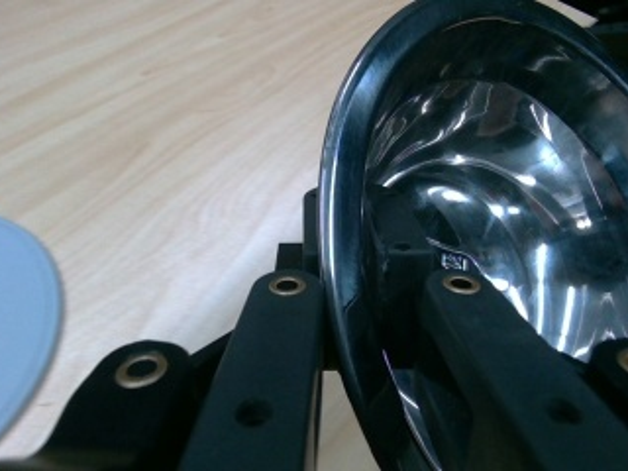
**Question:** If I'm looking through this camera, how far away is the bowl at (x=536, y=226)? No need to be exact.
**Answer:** 17 centimetres

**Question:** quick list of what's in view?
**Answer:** A shiny metal bowl, black gripper fingers with brass-coloured fittings, part of a light blue rounded object and a pale wood-grain surface.

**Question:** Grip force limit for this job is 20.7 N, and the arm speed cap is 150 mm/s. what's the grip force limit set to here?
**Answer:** The grip force limit is 20.7 N.

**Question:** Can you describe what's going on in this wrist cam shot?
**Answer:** A black gripper has its fingers on either side of the rim of a shiny metal bowl, which is tilted so its inside faces the camera. The surface below is pale wood grain, and part of a light blue rounded object shows at the left edge.

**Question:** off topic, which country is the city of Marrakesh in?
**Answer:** Marrakesh is in Morocco.

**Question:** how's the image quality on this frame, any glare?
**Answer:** It's a bit soft and grainy, with bright glare streaks on the shiny metal.

